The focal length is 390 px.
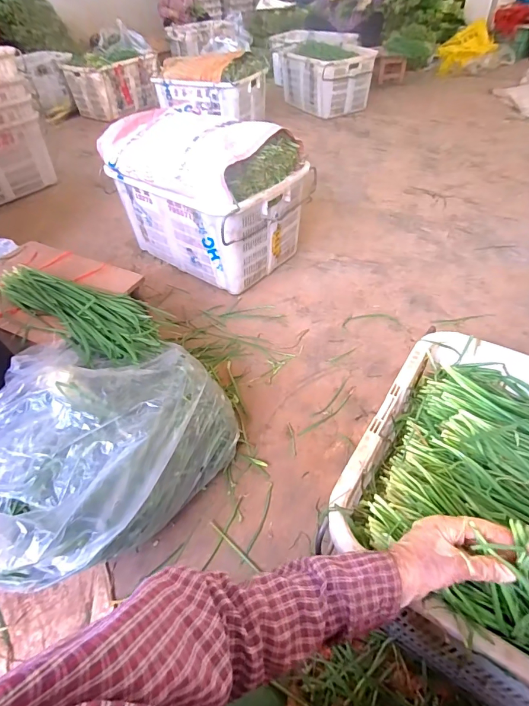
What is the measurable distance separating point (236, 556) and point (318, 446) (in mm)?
330

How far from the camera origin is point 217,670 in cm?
29.0

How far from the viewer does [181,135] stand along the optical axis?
124.6 centimetres

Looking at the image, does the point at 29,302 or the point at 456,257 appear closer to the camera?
the point at 29,302

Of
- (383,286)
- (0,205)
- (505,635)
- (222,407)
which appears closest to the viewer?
(505,635)

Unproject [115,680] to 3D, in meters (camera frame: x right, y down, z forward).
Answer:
(-0.079, 0.175, 0.206)

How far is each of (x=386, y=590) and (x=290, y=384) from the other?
793 millimetres

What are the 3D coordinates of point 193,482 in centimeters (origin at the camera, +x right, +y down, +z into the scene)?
(-15.8, 28.6, 85.3)

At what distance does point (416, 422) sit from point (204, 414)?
0.459 meters

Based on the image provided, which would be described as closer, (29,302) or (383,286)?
(29,302)

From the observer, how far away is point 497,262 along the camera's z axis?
1647 millimetres

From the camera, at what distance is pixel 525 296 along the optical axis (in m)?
1.461

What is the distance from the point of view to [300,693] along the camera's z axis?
25.40 inches

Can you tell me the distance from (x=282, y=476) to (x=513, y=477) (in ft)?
1.690

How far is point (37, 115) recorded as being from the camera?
84.87 inches

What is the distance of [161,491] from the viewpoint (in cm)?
77.3

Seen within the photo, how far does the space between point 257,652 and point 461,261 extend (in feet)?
5.548

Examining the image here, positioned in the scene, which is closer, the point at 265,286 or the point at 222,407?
the point at 222,407

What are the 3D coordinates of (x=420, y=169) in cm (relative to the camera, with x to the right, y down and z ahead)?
(91.5, -107.5, 226.0)

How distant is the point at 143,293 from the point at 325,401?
87.6 centimetres

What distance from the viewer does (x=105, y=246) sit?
1810 millimetres

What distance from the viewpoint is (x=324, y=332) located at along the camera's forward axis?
4.323ft

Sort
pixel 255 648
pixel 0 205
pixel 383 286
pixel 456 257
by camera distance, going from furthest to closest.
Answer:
pixel 0 205 → pixel 456 257 → pixel 383 286 → pixel 255 648
